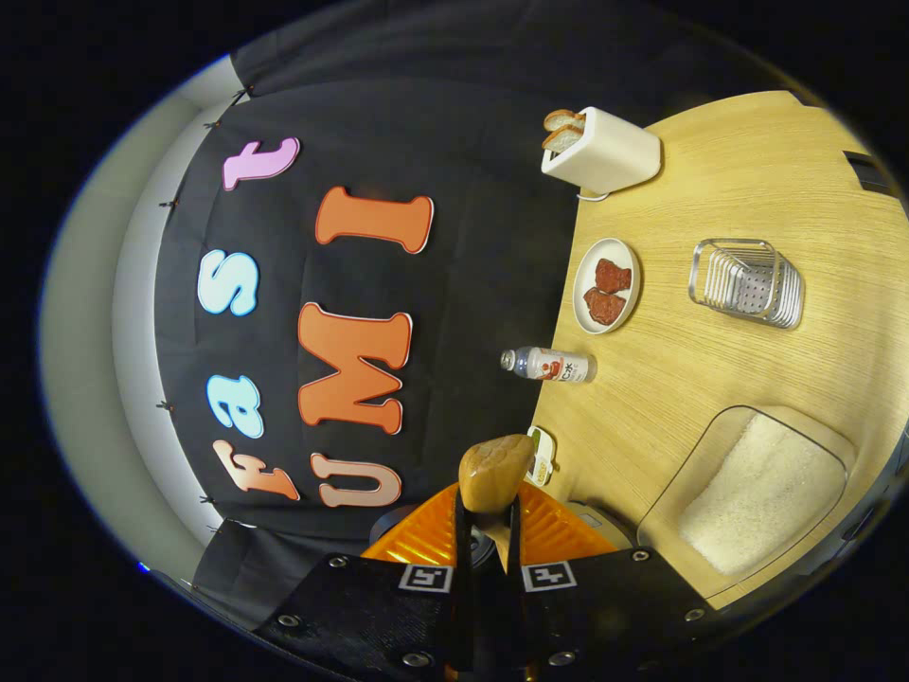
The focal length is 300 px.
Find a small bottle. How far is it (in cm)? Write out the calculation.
Pixel: (538, 363)
Edge pixels: (500, 359), (595, 369)
Apparent span = sqrt((595 - 500)^2 + (369 - 359)^2) = 96 px
Physical span: about 19.5 cm
Distance = focal length * physical span / apparent span = 300 * 19.5 / 96 = 60.9 cm
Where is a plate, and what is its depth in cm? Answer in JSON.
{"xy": [609, 249], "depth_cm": 54.7}
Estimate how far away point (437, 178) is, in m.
0.645
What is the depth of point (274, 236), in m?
0.597
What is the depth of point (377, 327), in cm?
72.5
